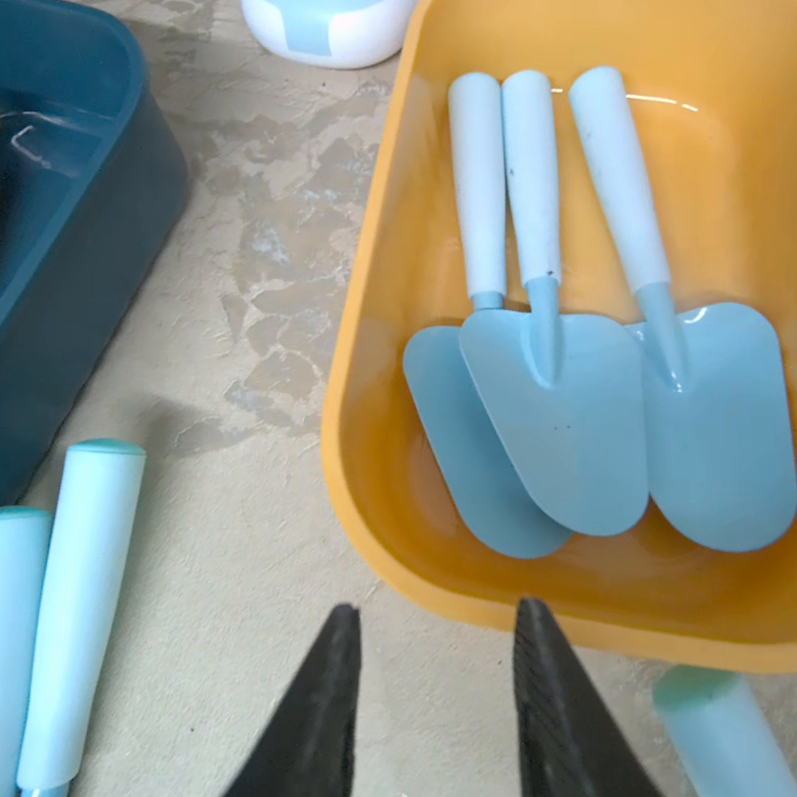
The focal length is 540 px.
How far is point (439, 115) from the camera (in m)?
0.246
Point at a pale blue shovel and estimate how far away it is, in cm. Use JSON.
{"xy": [718, 400], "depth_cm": 19.9}
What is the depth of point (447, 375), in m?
0.209
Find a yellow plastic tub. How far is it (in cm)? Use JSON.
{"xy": [724, 45], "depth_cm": 24.4}
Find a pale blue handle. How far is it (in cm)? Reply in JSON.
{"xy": [473, 92], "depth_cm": 25.1}
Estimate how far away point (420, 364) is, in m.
0.212
